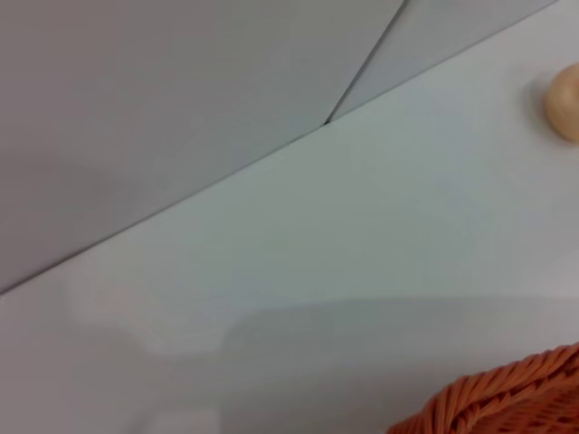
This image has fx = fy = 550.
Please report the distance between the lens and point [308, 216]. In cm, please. 36.1cm
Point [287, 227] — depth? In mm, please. 354mm
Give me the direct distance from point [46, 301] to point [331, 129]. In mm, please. 216mm
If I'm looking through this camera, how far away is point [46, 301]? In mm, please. 299mm
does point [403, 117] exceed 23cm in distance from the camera yep
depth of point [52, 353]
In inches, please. 11.4in
